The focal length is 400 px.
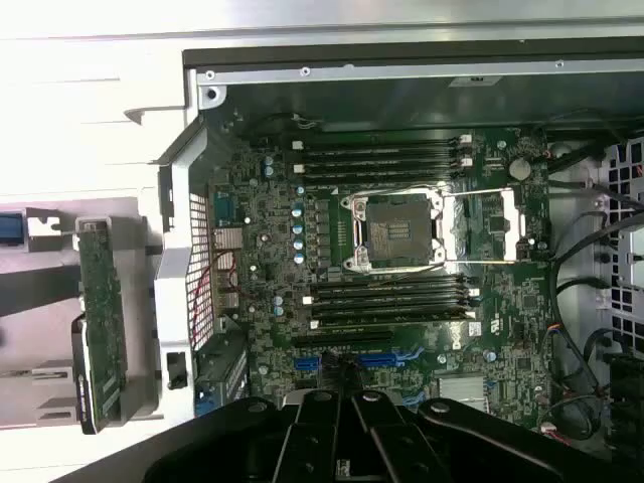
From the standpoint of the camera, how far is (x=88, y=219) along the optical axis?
31.1 cm

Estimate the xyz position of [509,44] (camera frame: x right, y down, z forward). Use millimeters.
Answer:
(100, -107, 209)

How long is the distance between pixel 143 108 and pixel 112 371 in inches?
8.96

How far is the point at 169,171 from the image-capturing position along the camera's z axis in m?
0.221

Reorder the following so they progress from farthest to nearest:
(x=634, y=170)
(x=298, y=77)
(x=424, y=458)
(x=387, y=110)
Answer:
1. (x=634, y=170)
2. (x=387, y=110)
3. (x=298, y=77)
4. (x=424, y=458)

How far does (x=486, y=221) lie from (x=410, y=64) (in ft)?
0.658

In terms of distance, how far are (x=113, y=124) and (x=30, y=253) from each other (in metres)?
0.140

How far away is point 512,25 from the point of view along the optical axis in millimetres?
366

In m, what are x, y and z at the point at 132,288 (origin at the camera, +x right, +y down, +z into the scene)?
(-0.177, 0.040, 0.369)

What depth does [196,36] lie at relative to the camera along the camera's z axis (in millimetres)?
362

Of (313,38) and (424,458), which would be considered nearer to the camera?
(424,458)

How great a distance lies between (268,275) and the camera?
35.0cm

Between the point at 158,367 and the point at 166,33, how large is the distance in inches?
12.26

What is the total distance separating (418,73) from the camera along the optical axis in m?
0.209

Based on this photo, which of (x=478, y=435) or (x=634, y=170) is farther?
(x=634, y=170)

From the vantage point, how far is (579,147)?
0.379 meters

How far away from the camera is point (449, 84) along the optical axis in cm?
25.1

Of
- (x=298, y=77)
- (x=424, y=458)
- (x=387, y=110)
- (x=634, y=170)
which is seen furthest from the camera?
(x=634, y=170)

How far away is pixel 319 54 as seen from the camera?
0.671 ft

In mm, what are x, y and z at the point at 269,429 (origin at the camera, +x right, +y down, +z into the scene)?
(-13, 45, 97)

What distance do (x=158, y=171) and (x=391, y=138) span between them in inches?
8.37

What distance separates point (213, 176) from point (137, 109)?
0.373ft

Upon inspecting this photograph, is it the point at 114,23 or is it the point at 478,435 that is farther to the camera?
the point at 114,23
